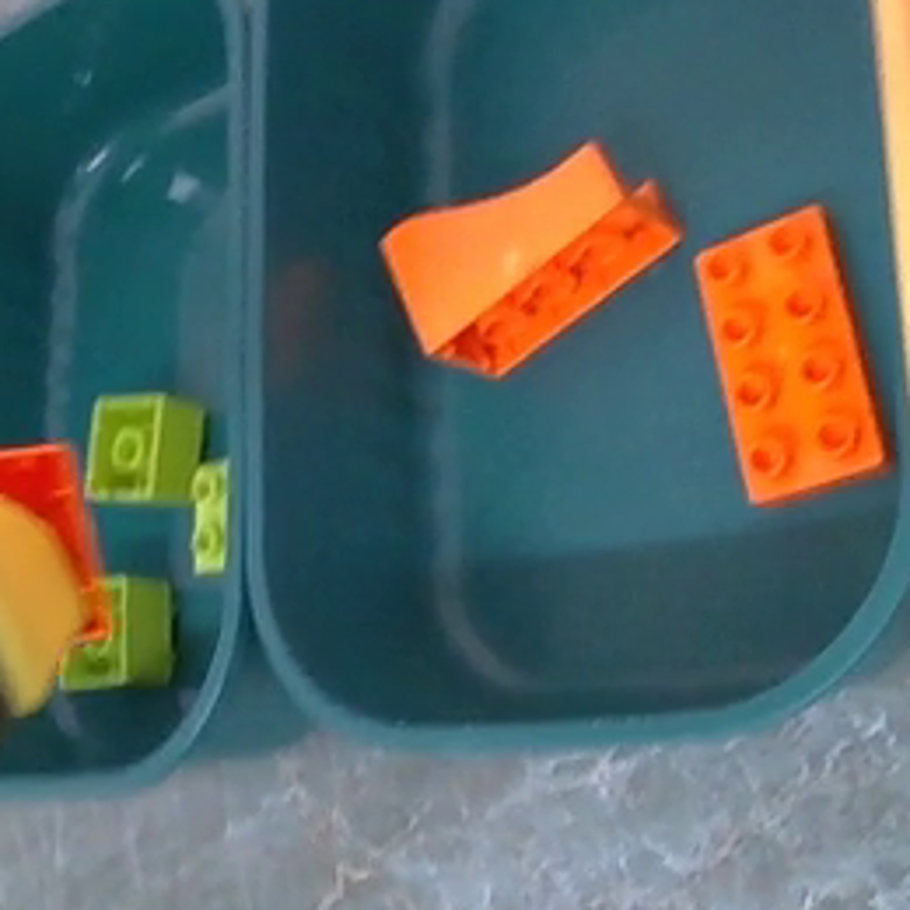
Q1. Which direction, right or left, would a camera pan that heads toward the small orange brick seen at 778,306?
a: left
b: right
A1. b

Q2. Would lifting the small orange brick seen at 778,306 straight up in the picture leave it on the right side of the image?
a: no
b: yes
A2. b

